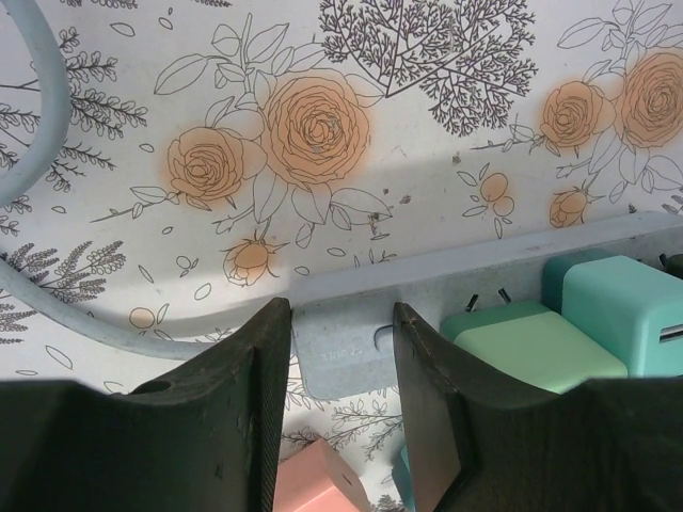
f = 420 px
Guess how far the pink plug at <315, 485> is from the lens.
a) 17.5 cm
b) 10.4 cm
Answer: a)
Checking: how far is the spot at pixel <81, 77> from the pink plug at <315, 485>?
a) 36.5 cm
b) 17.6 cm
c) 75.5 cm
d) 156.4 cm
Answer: b)
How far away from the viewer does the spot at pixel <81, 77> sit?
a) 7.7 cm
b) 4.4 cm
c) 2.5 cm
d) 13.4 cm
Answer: d)
